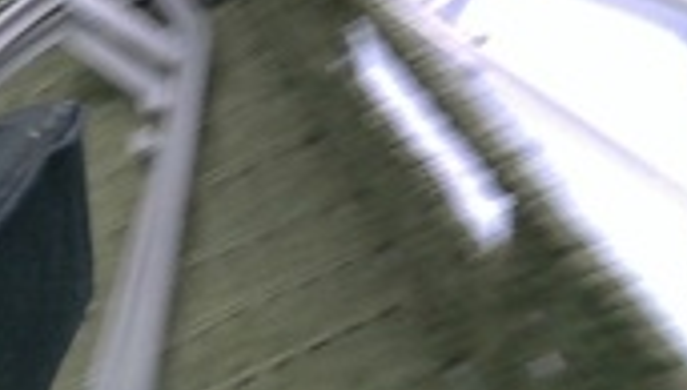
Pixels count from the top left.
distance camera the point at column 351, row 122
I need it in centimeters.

Approximately 27.3 cm.

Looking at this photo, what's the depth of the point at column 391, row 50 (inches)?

Somewhere near 8.0 in.

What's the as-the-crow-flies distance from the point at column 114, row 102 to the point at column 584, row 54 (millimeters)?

Around 187 mm.

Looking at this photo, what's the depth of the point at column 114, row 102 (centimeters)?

The depth is 33.5 cm.

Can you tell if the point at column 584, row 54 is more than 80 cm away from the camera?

no

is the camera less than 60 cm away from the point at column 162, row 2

yes

